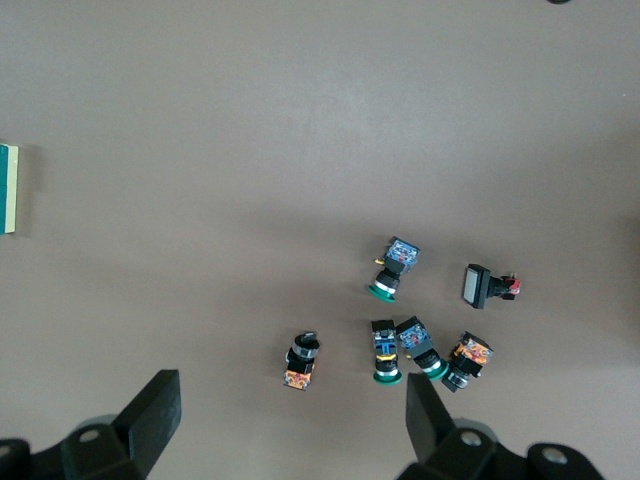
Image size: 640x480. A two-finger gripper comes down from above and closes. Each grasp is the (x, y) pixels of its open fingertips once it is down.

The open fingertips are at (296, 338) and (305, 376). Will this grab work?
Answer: No

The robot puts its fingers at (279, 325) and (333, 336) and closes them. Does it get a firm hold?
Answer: No

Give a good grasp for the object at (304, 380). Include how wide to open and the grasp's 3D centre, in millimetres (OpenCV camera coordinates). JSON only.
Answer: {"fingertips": [[280, 352], [321, 362]], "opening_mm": 59, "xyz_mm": [-30, 161, 538]}

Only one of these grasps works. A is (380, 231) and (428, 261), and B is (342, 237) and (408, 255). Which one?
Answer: A

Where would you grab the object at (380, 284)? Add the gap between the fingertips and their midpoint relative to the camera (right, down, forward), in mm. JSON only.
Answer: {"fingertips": [[368, 255], [412, 277]], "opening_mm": 64, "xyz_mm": [88, 32, 503]}

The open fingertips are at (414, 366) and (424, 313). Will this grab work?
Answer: Yes

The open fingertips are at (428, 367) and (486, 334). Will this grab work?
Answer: Yes

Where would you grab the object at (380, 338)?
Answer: [[418, 375], [441, 325]]

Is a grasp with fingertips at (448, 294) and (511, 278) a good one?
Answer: No

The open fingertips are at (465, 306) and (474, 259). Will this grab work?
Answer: Yes

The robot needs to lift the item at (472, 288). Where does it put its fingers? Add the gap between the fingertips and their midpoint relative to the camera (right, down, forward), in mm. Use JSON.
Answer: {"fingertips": [[457, 290], [521, 276]], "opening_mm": 81, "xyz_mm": [215, 54, 497]}

